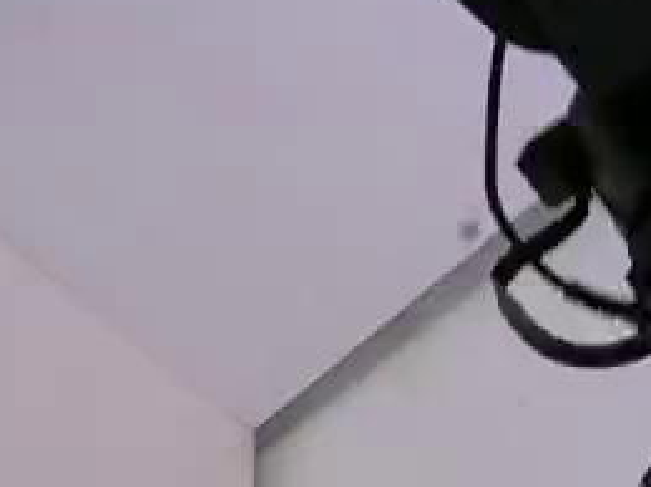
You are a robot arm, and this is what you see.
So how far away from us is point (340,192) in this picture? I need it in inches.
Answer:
35.9 inches
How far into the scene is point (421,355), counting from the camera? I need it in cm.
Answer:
94.7 centimeters
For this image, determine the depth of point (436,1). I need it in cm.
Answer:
83.7 centimeters
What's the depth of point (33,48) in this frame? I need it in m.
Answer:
0.822 meters
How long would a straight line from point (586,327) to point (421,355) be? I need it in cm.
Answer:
18.4 centimeters
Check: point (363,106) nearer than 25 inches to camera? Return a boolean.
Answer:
False
